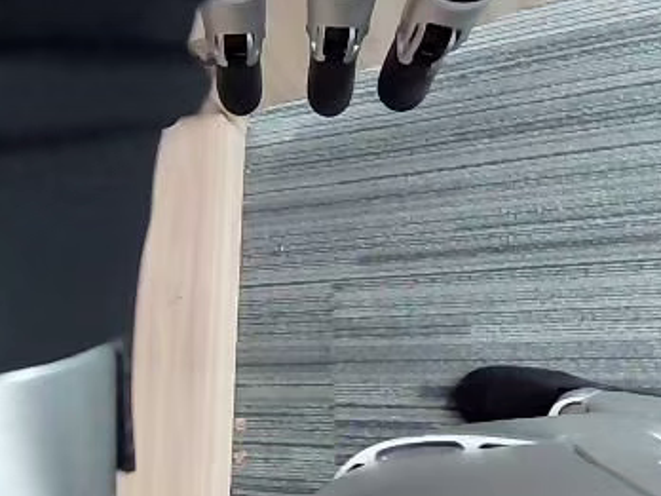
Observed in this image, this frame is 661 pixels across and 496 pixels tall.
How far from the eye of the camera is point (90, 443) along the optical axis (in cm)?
5.7

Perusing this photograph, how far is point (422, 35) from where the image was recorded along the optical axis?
15.2cm

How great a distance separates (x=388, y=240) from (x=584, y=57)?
0.290 m

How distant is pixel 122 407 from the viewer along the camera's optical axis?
0.062 metres

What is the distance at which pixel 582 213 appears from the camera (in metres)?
0.628

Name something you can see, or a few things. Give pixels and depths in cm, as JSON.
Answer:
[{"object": "carpet", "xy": [565, 143], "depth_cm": 65.2}]

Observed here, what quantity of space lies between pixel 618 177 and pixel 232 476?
0.523 m

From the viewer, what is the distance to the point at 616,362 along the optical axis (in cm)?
58.3

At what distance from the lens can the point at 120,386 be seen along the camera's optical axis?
0.061 m

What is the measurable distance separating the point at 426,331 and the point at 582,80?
1.055 ft

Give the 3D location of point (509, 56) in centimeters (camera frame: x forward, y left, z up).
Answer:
(69.6, -20.4, 22.2)

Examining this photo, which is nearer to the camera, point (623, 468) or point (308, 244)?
point (623, 468)

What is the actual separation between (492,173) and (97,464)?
2.124 feet

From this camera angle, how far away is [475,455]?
0.100 metres

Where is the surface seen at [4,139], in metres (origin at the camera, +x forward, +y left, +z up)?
(0.045, 0.027, 0.009)

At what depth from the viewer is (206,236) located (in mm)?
681

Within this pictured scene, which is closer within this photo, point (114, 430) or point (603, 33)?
point (114, 430)

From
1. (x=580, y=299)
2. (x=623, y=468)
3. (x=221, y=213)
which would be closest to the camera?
(x=623, y=468)
